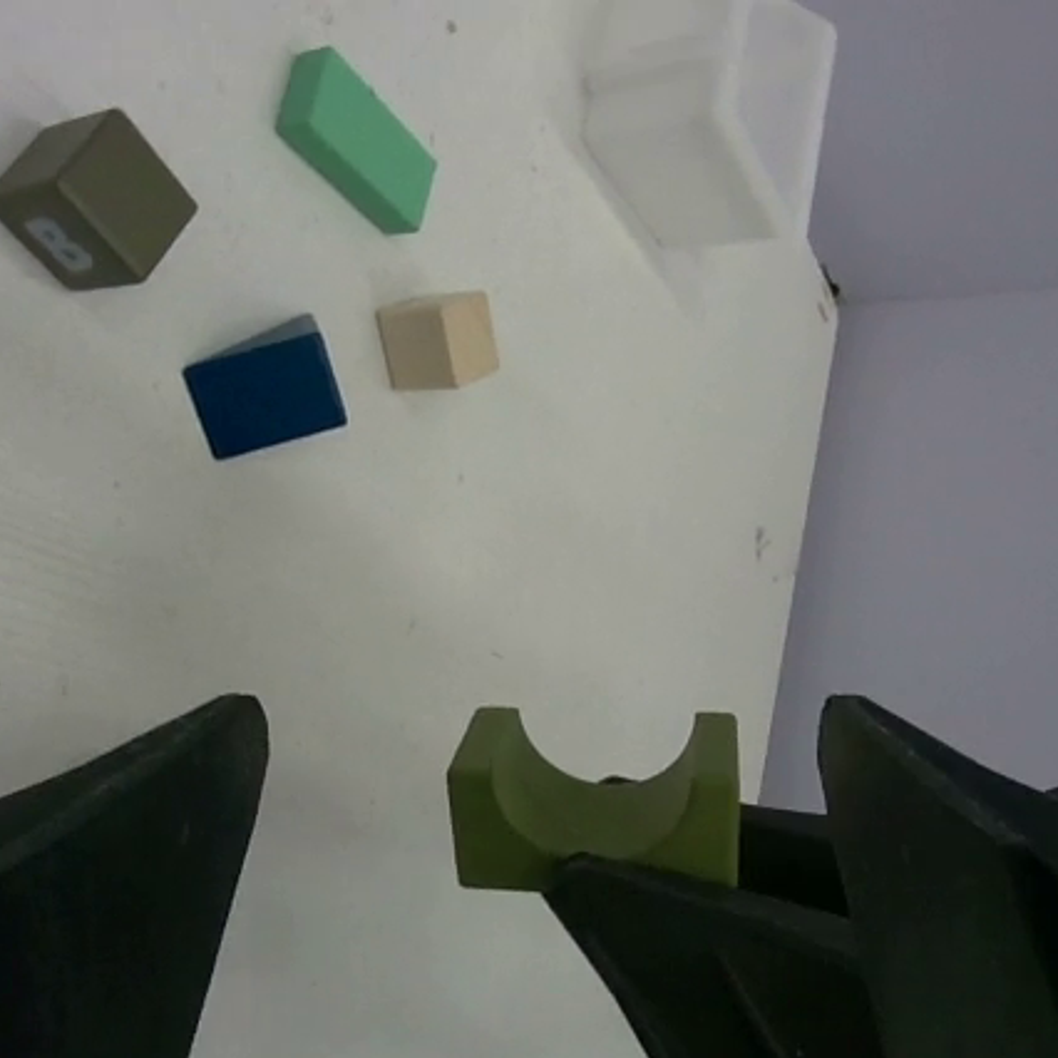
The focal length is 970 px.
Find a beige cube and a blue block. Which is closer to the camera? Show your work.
Beige cube: pixel (438, 341), depth ≈ 34.0 cm
Blue block: pixel (262, 396), depth ≈ 28.7 cm
Comparison: 28.7 < 34.0
Answer: blue block
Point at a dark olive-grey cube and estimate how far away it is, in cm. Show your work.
Position in the image: (90, 197)
Opposite edges: (39, 260), (149, 149)
Apparent size = √((149 - 39)² + (260 - 149)²) = 156 px
Actual size ≈ 3.8 cm
Distance from the camera = focal length · actual size / apparent size = 970 · 3.8 / 156 = 23.6 cm
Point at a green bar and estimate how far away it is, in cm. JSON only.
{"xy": [334, 122], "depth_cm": 30.2}
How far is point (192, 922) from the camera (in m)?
0.129
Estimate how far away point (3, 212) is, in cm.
22.6
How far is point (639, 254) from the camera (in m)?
0.516
